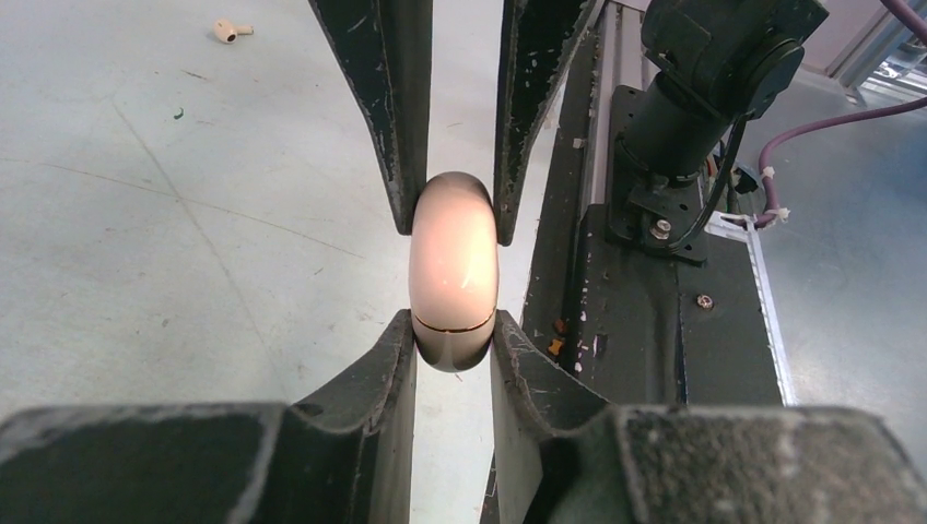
What's the approach distance from the fingertips to the cream earbud located at (226, 32)? Use millimetres. Answer in a sentence.

In the pointing direction, the distance still to close between the jaws and the cream earbud located at (226, 32) is 294 millimeters.

Need to know: does aligning with the cream earbud located at (226, 32) require a leftward move of the jaws? True or false?

true

